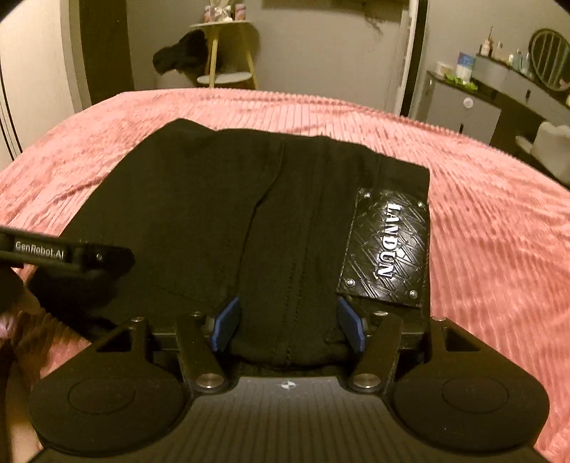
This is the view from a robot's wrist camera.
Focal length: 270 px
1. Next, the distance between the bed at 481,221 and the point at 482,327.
146 millimetres
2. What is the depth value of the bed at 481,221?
256 millimetres
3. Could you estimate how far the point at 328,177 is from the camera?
202 millimetres
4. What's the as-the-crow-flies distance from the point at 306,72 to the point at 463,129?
1042 millimetres
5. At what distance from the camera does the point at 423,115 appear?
1123 millimetres
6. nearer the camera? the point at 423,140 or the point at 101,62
the point at 423,140
